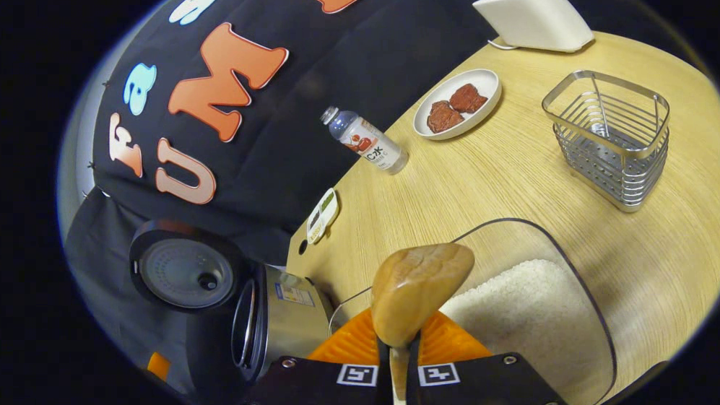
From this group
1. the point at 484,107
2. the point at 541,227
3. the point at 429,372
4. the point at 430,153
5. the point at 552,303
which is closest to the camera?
the point at 429,372

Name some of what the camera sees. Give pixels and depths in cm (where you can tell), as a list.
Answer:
- rice container (586,311)
- wooden spoon (417,287): 7.6 cm
- wooden table (510,174): 23.5 cm

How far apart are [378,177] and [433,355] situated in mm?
467

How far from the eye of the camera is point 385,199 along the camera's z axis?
44.7 centimetres

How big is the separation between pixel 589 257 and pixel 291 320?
339mm

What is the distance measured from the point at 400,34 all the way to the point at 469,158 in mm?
460

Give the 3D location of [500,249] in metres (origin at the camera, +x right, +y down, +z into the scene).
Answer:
(0.142, 0.056, 0.201)

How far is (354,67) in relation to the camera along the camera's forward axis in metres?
0.522

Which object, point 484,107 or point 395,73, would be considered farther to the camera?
point 395,73

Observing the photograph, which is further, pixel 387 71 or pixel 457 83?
pixel 387 71

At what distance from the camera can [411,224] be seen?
344mm

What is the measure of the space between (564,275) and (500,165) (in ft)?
0.576

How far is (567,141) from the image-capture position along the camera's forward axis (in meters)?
0.130

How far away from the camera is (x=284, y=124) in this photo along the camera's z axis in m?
0.625

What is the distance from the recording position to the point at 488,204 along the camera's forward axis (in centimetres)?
24.4

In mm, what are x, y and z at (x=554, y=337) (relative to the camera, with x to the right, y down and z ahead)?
(152, 130, 106)

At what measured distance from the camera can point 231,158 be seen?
2.212ft

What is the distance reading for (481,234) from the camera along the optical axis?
0.757 feet
